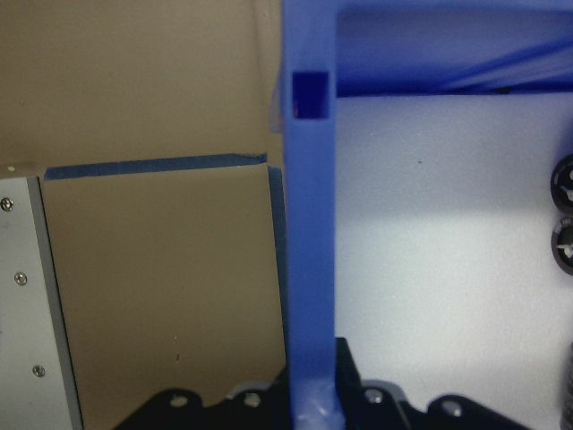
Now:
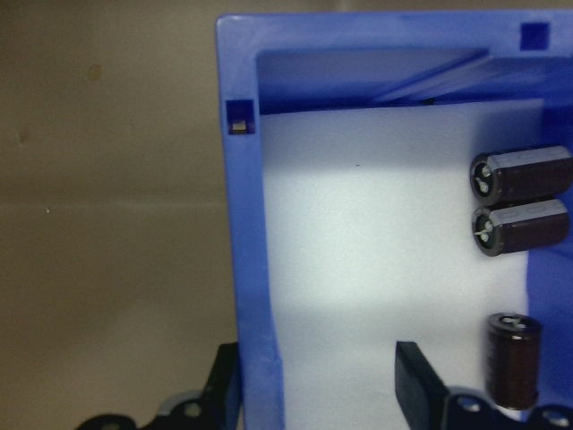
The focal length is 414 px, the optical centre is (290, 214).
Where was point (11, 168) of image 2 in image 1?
out of view
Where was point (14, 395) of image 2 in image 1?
out of view
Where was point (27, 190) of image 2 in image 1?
out of view
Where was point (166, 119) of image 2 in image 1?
out of view
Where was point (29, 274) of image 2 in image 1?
out of view
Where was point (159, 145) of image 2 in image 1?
out of view
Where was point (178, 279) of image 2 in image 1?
out of view
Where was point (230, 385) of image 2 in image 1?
on the gripper
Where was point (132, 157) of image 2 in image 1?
out of view
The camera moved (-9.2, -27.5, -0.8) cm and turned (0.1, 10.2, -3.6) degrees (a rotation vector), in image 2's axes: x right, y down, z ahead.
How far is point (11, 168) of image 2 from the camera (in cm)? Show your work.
Match in image 1: out of view, so can't triangulate
Depth: about 25.1 cm
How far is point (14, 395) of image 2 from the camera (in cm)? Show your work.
Match in image 1: out of view, so can't triangulate
Depth: about 27.5 cm
